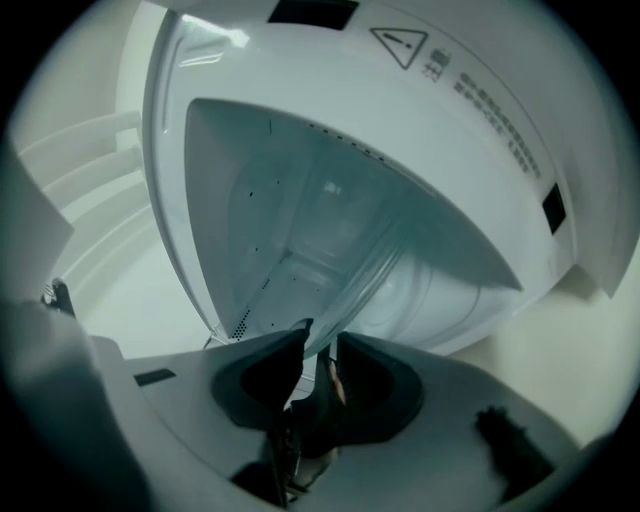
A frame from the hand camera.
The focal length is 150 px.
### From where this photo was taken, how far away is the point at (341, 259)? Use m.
0.358 m

